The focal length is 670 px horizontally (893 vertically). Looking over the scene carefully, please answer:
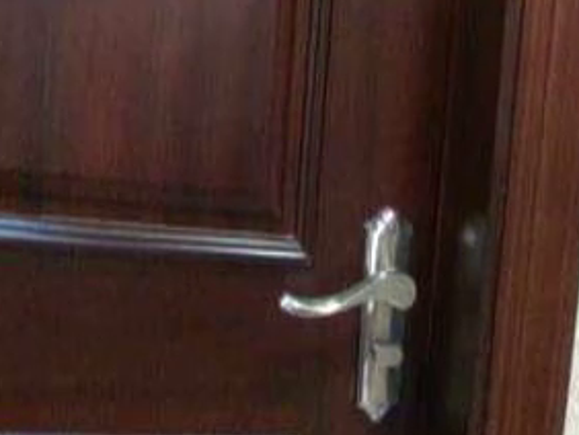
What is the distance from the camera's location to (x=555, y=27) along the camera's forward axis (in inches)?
19.46

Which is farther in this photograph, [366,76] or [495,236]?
[366,76]

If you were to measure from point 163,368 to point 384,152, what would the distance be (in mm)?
235

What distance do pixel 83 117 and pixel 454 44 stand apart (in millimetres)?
313

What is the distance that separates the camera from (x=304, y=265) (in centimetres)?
58.1

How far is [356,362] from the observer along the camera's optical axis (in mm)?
591

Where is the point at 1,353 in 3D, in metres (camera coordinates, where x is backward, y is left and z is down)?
(-0.544, 0.229, 0.081)

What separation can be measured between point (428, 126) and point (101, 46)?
0.279 metres

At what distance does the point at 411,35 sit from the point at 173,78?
20.6cm

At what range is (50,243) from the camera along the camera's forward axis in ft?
1.787

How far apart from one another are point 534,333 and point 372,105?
19.8 centimetres

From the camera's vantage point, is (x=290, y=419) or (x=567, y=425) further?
(x=290, y=419)

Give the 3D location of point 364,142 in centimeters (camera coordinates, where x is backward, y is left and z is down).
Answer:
(-58.3, -6.7, -5.0)

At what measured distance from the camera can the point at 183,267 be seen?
0.563 m

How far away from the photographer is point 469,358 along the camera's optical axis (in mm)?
535

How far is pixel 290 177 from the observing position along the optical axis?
0.576 meters

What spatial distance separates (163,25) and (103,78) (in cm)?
5.8

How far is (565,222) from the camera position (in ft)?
1.645

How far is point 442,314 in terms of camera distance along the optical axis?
574mm

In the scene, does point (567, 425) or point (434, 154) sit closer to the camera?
point (567, 425)

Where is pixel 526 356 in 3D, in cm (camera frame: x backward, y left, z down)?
(-50.6, -18.4, 8.0)
